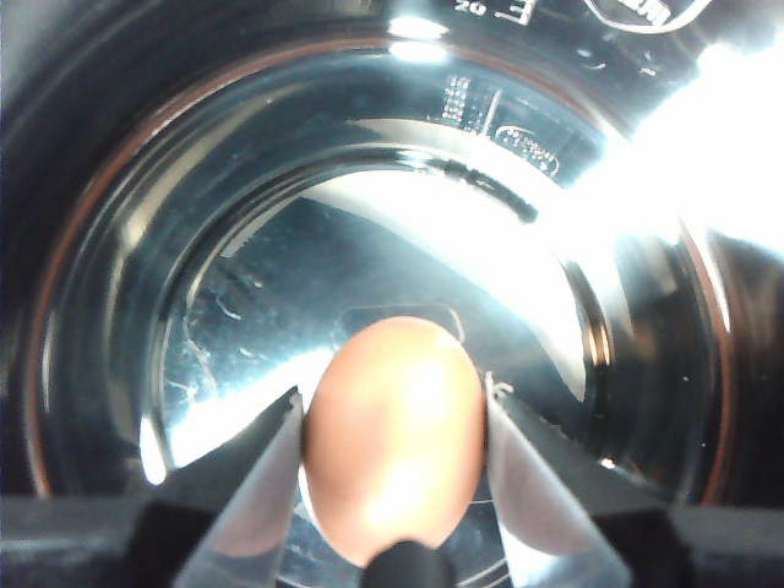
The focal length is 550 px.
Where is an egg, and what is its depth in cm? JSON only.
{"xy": [393, 450], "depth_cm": 10.8}
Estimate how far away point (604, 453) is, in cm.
17.0
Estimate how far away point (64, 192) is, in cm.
13.2
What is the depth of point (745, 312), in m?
0.13
